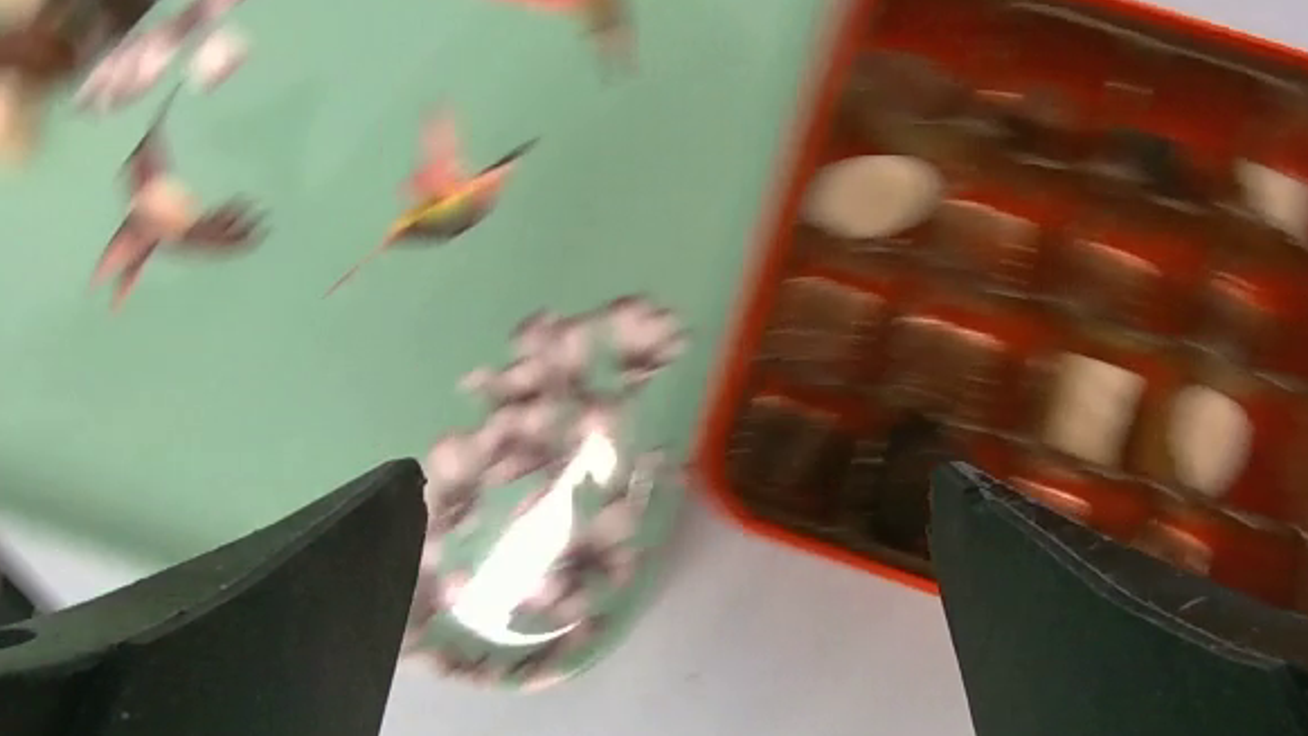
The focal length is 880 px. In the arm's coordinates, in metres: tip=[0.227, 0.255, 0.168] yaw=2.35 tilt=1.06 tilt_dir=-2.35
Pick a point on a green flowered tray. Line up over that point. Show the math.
Green flowered tray: at (539, 111)
Going straight down, the gripper lands at: (689, 500)
Gap right in the image ≈ -0.052 m
Gap up in the image ≈ 0.134 m
Image right, in the arm's axes = (cos(yaw), sin(yaw)) = (cos(2.35), sin(2.35)) = (-0.703, 0.711)
Image up, in the arm's axes = (-sin(yaw), cos(yaw)) = (-0.711, -0.703)
Move = gap right × image right + gap up × image up = -0.052 × (-0.703, 0.711) + 0.134 × (-0.711, -0.703) = (-0.059, -0.131) m
Goal = tip + move = (0.227, 0.255) + (-0.059, -0.131) = (0.168, 0.124) m
Length of the move = √((-0.059)² + (-0.131)²) = 0.144 m
Lined up before moving (within 0.02 m)? 0.144 ≥ 0.02, so no
